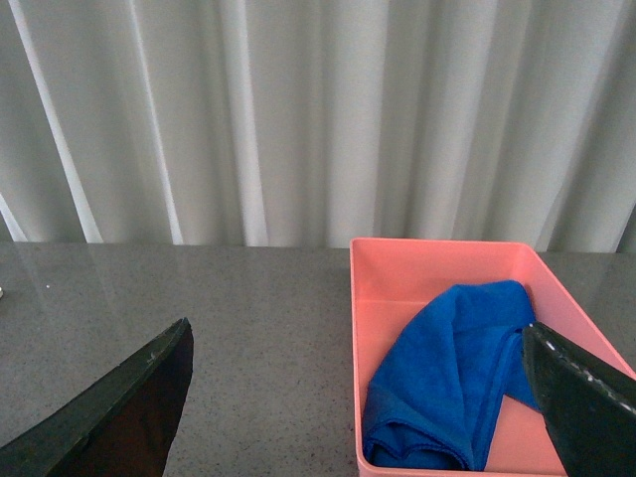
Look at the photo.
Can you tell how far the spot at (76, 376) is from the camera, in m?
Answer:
~0.473 meters
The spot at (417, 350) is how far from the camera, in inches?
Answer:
~17.9 inches
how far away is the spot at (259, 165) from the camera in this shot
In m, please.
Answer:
~0.663 meters
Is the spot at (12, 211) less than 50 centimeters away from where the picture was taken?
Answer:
No
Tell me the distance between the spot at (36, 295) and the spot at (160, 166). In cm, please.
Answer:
~27.9 centimeters
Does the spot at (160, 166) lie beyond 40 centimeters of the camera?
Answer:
Yes
